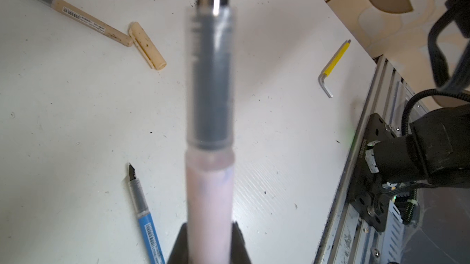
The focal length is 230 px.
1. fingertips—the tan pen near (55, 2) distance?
around 10.1 inches
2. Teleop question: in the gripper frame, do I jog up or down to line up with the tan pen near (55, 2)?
up
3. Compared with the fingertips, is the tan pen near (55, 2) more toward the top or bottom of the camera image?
top
